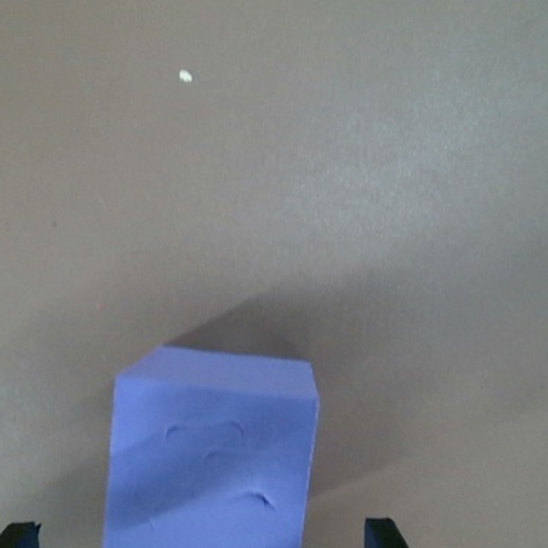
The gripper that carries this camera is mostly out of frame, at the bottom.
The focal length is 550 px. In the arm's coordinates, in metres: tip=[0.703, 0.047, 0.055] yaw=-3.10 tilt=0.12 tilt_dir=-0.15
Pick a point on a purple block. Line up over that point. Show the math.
Purple block: at (214, 471)
Where the gripper would land: (203, 527)
Offset right in the image ≈ 0.004 m
Offset up in the image ≈ 0.017 m
Image right, in the arm's axes = (cos(yaw), sin(yaw)) = (cos(-3.10), sin(-3.10)) = (-0.999, -0.042)
Image up, in the arm's axes = (-sin(yaw), cos(yaw)) = (0.042, -0.999)
Move = offset right · image right + offset up · image up = 0.004 · (-0.999, -0.042) + 0.017 · (0.042, -0.999) = (-0.003, -0.017) m
Target = tip + move = (0.703, 0.047) + (-0.003, -0.017) = (0.700, 0.030) m
Distance to move = √((-0.003)² + (-0.017)²) = 0.017 m
Already lined up (within 0.02 m)? 0.017 < 0.02, so yes
